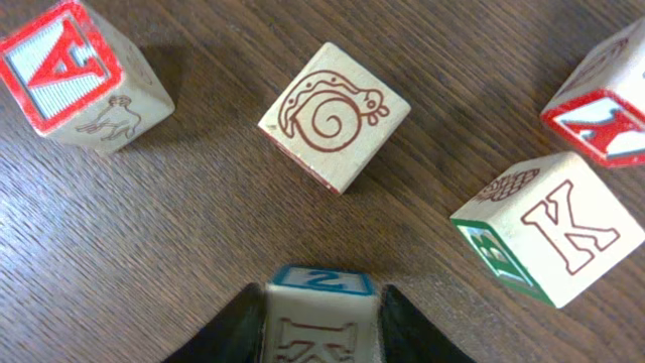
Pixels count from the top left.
Between the claim that the green-printed block at (478, 232) is further left than the pale wooden block at (324, 300) and the claim that the pale wooden block at (324, 300) is further left than the green-printed block at (478, 232), which is correct, the second claim or the first claim? Return JSON.
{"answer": "the second claim"}
Which way would a fan aimed from the pale wooden block at (324, 300) at the green-printed block at (478, 232) push the air, right or left as seen by the camera? Return JSON.
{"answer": "right"}
In top-left-origin pixel coordinates, is the y of the green-printed block at (478, 232) minus the y of the pale wooden block at (324, 300) negative or positive? Return JSON.
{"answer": "negative"}
